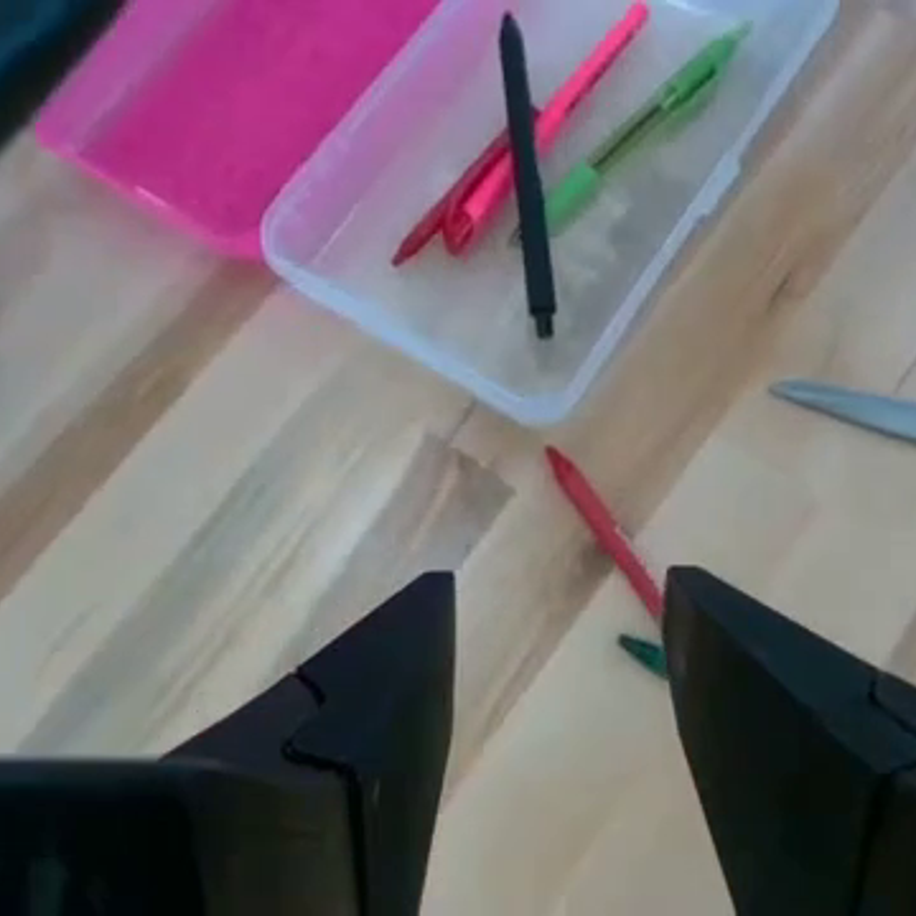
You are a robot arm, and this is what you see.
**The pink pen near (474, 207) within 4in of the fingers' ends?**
no

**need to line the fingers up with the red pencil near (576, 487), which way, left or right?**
It's right for the red pencil near (576, 487).

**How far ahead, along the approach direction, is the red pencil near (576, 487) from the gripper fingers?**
Something like 17.3cm.

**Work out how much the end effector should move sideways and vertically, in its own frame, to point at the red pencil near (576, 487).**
The gripper should go 2.0cm right and 5.0cm down.

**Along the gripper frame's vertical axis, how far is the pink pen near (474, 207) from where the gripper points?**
Go 4.1cm up.

